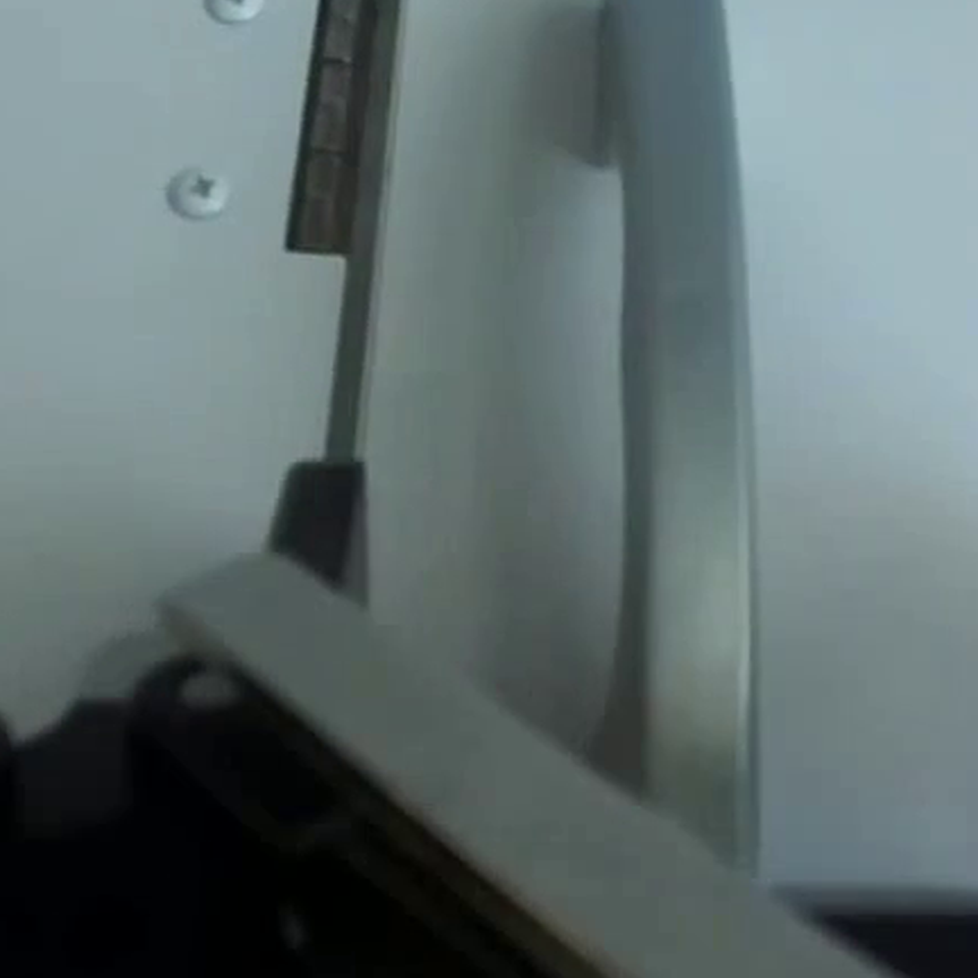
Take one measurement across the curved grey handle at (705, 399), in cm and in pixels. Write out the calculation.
Physical span: about 1.2 cm
Endpoints: (623, 399), (750, 399)
Span in pixels = 750 - 623 = 127 px
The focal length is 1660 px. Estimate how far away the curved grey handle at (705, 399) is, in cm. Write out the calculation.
Distance from the camera = focal length * physical span / span in pixels = 1660 * 1.2 / 127 = 15.7 cm
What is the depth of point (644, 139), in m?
0.183
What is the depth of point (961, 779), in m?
0.171
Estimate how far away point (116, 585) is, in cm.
18.3
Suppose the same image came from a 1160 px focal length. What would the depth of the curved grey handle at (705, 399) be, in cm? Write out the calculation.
Distance from the camera = focal length * physical span / span in pixels = 1160 * 1.2 / 127 = 11.0 cm
